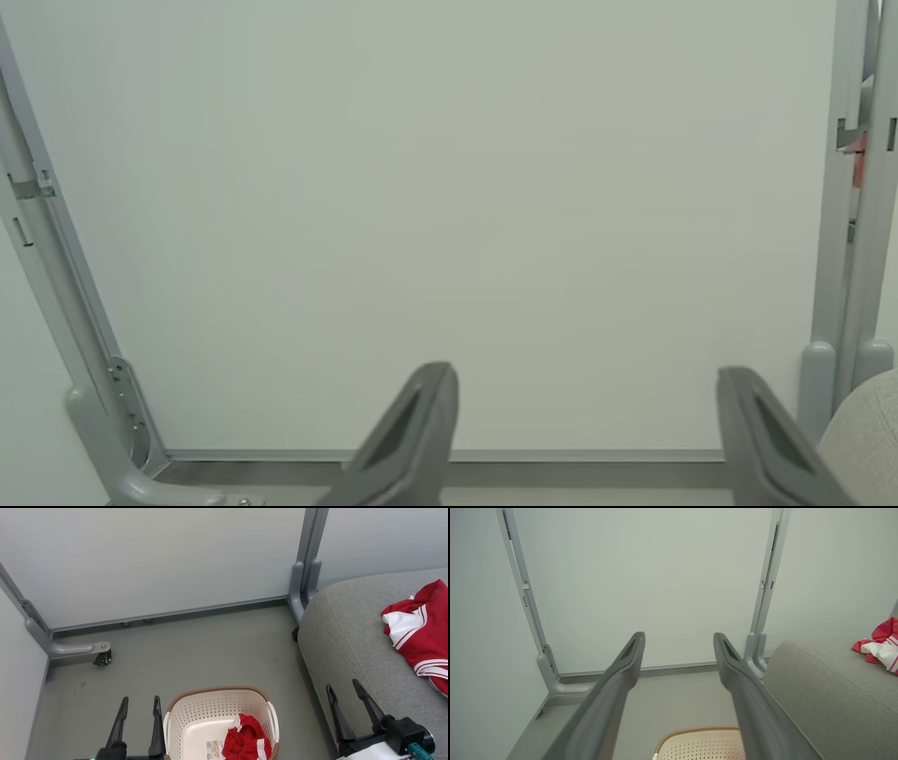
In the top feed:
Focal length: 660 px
Looking through the camera, the spot at pixel (109,366) is about 98.6 cm away.
Looking through the camera, the spot at pixel (199,325) is about 94.8 cm away.
The photo places the spot at pixel (19,29) at a depth of 88.0 cm.
